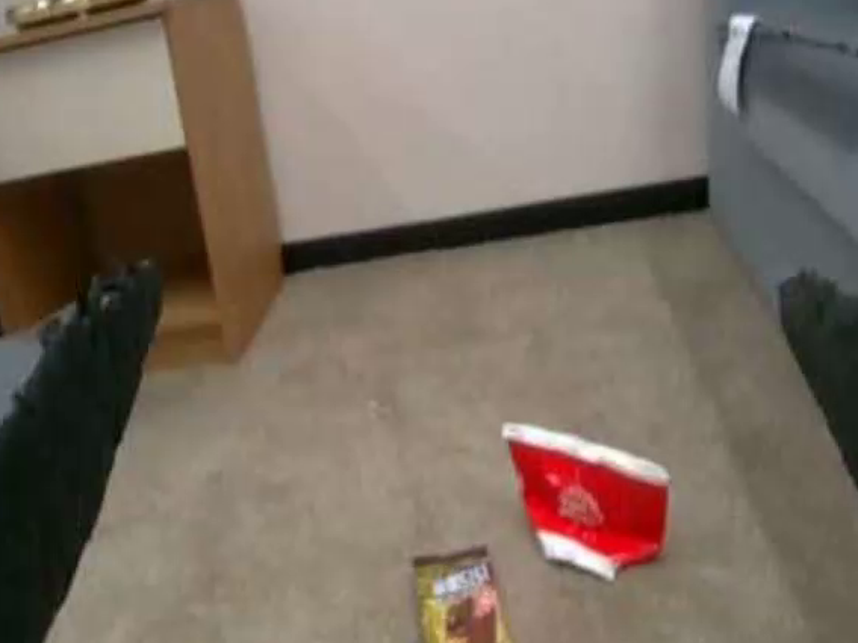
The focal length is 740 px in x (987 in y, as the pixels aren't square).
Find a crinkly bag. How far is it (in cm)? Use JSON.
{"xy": [596, 498], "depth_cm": 70.3}
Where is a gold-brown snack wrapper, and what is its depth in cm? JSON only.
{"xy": [460, 611], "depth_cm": 68.5}
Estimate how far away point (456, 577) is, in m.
0.722
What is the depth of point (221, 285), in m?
1.189
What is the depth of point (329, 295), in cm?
137.4
